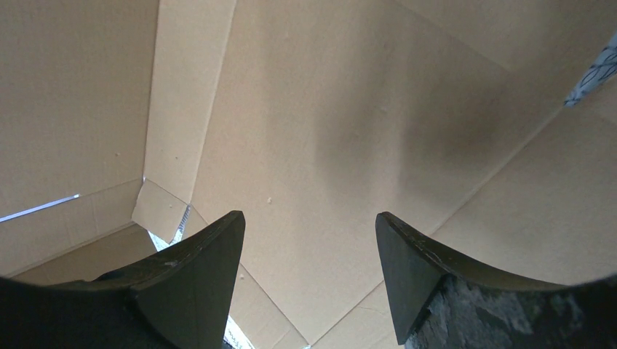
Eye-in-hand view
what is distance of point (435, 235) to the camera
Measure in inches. approx. 7 inches
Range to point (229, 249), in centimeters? approx. 12 centimeters
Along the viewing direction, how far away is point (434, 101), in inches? approx. 6 inches
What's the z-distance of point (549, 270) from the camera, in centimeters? approx. 14 centimeters
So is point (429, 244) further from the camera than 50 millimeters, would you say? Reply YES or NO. YES
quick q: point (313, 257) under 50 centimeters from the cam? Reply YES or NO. YES
